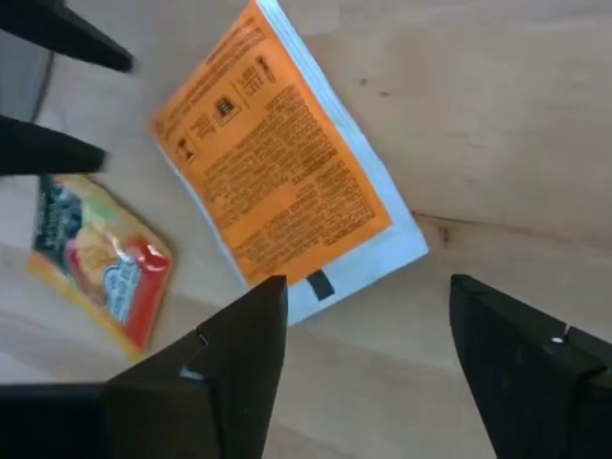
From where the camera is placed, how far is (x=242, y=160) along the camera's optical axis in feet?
0.408

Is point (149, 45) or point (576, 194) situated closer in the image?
point (576, 194)

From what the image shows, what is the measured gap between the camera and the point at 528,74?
0.084 metres

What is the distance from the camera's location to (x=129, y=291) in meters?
0.172

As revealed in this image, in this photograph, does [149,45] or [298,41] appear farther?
[149,45]

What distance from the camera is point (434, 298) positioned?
4.31 inches

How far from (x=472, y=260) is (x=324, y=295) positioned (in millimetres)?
41

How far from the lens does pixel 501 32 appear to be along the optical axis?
84mm

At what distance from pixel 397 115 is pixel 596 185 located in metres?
0.047

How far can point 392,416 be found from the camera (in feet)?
0.420

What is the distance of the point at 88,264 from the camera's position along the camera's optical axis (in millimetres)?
181

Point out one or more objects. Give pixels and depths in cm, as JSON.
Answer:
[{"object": "orange sachet", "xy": [284, 166], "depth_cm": 11.8}]

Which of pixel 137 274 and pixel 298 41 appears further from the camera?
pixel 137 274

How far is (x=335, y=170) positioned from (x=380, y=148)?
0.043 ft

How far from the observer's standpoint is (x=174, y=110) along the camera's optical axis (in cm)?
13.2

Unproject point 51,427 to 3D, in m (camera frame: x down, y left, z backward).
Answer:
(0.016, 0.021, -0.036)

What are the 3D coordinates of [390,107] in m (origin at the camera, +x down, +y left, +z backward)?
(-0.030, -0.021, -0.101)
